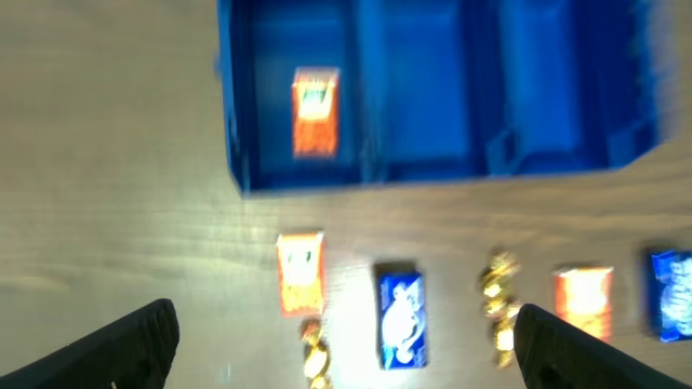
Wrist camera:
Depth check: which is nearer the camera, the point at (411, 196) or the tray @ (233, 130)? tray @ (233, 130)
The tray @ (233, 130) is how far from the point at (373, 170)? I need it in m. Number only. 0.103
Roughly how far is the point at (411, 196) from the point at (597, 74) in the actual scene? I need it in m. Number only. 0.171
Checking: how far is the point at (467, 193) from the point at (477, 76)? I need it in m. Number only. 0.097
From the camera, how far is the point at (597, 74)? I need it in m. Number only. 0.270
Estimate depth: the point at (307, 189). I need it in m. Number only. 0.279
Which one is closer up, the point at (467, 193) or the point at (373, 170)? point at (373, 170)
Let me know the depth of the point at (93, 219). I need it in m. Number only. 0.285
